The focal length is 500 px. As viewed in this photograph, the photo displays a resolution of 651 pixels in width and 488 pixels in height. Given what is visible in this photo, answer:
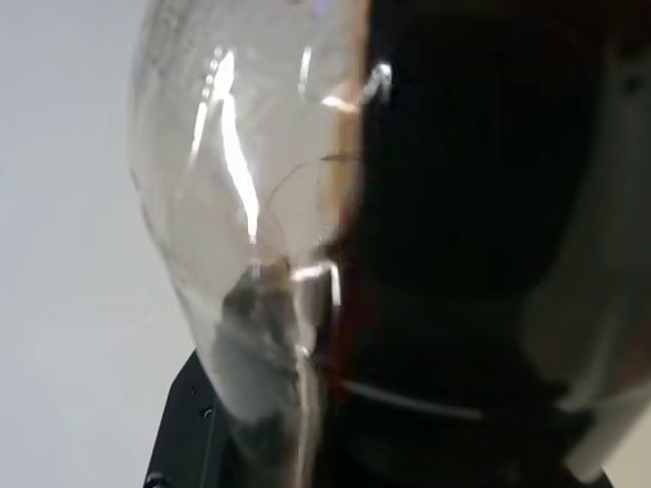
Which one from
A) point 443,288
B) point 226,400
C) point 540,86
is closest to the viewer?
point 226,400

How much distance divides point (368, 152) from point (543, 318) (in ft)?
0.279

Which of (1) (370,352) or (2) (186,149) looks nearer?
(1) (370,352)

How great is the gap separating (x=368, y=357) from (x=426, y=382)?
10 millimetres

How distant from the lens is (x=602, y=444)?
21.3 centimetres

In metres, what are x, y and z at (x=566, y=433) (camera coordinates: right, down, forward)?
(0.075, 0.060, 0.161)

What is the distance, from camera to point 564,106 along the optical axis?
126mm

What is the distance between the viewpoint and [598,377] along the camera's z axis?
0.653 ft

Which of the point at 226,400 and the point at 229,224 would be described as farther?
the point at 229,224

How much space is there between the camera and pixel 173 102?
0.489 ft

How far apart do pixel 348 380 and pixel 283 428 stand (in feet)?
0.037

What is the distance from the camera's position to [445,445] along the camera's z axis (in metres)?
0.084

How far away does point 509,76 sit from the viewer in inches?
4.88

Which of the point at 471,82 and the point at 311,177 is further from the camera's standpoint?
the point at 311,177

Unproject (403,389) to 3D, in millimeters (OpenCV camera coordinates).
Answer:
(12, 23, 81)

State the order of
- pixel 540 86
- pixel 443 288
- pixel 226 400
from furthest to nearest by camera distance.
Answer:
pixel 443 288 > pixel 540 86 > pixel 226 400

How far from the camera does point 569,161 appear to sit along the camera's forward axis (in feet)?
0.445

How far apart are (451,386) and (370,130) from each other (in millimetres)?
113

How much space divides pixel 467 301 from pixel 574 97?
73 millimetres

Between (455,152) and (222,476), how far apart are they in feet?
0.339

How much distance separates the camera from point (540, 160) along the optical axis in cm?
12.8

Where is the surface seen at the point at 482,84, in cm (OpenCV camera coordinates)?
(4.0, -4.0, 12.7)

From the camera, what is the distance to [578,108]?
12.9 centimetres
